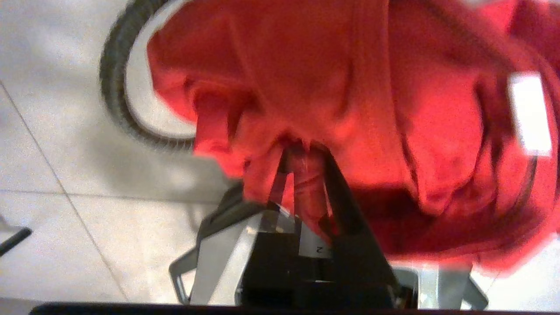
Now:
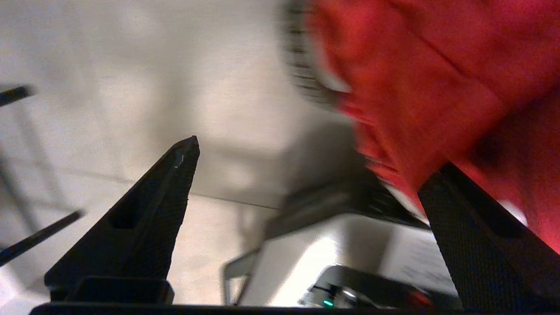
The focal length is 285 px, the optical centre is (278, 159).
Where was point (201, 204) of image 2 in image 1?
[151, 207]
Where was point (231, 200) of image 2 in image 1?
[177, 200]
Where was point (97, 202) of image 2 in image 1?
[45, 218]
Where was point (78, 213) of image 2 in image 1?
[28, 230]
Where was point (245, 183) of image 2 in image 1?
[189, 184]
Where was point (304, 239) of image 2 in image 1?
[230, 235]
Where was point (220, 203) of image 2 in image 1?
[168, 204]
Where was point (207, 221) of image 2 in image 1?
[159, 222]
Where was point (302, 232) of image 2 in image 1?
[227, 230]
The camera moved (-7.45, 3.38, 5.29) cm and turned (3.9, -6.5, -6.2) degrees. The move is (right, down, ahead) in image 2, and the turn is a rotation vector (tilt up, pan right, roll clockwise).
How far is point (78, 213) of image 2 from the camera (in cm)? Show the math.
In image 1: (28, 230)
Lens distortion: small
Without the rotation = (28, 230) rotated by (-3.9, 6.5, 6.2) degrees = (70, 220)
Parallax in x = 70 − 78 = -8 px, too small to triangulate
Depth ≈ 92.3 cm
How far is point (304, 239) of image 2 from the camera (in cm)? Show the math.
In image 1: (230, 235)
Lens distortion: small
Without the rotation = (230, 235) rotated by (-3.9, 6.5, 6.2) degrees = (253, 251)
Parallax in x = 253 − 304 = -51 px
Pixels from centre = 253 − 278 = -25 px
Depth = (focal length × move right − pixels from centre × move ahead) / parallax = (285 × (-7.45) − (-25) × 5.29) / (-51) = (-2123.25 − (-132.25)) / (-51) = -1991 / (-51) = 39.0 cm
